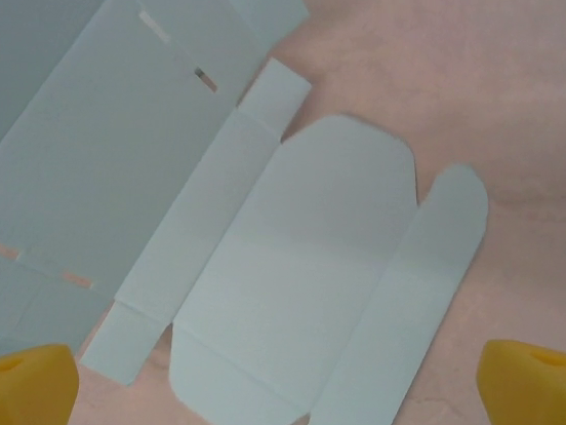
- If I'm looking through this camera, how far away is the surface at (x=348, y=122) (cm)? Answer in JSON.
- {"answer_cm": 29.1}
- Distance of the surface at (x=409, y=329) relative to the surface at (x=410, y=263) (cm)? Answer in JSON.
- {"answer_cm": 3.8}
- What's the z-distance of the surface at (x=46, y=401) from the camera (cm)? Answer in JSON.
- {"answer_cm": 8.1}
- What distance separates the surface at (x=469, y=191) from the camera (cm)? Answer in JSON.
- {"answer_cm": 24.8}
